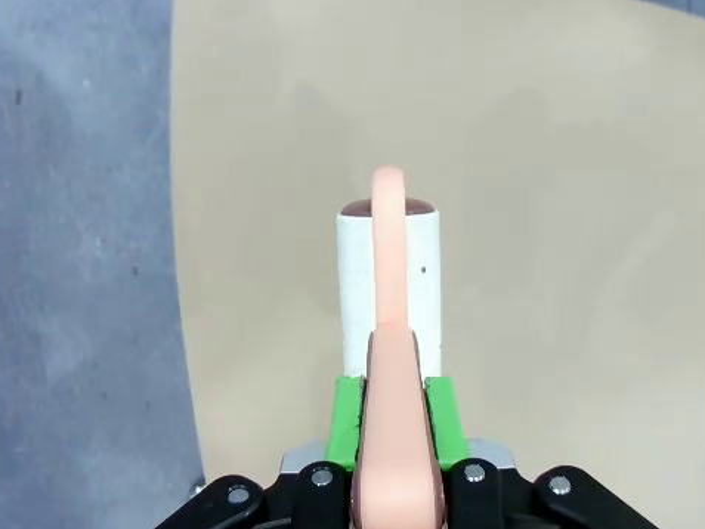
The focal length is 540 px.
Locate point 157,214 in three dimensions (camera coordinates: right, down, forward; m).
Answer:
(-0.446, -0.112, 1.170)

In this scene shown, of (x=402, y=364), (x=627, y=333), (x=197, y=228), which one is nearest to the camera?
(x=402, y=364)

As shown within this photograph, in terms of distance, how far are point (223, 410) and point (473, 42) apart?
1.090 feet

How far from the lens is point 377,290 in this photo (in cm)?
17.0

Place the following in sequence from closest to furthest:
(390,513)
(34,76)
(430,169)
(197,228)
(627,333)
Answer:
(390,513)
(197,228)
(430,169)
(627,333)
(34,76)

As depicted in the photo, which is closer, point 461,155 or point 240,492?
point 240,492

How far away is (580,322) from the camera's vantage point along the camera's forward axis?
40.7 centimetres

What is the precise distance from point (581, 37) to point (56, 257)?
3.789ft

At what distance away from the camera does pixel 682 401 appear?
430 mm

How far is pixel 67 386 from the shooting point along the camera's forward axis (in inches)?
44.39

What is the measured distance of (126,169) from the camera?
1.16 metres

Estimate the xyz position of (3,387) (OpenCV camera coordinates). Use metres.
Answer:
(-0.854, 0.296, 1.095)

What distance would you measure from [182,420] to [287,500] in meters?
1.18

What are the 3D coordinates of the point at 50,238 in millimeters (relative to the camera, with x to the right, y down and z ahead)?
(-707, -60, 1123)

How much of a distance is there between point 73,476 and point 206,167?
44.57 inches

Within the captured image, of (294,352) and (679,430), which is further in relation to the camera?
(679,430)

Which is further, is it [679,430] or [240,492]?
[679,430]

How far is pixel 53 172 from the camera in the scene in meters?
1.12

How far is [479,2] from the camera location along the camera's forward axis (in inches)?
15.39

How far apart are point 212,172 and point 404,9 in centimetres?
19.0

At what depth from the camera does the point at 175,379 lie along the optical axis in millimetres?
1176

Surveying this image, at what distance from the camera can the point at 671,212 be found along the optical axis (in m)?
0.43

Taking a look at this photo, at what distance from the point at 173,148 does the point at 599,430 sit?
0.41 metres
